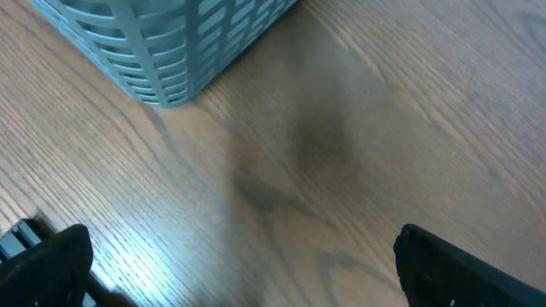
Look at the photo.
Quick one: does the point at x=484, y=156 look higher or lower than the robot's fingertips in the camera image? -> In the camera image, the point at x=484, y=156 appears higher than the robot's fingertips.
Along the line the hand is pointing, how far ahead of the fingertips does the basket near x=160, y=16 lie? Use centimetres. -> Roughly 9.6 cm.
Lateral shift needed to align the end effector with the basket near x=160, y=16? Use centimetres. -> Something like 4.1 cm left.
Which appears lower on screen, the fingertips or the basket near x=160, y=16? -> The fingertips are lower in the image.
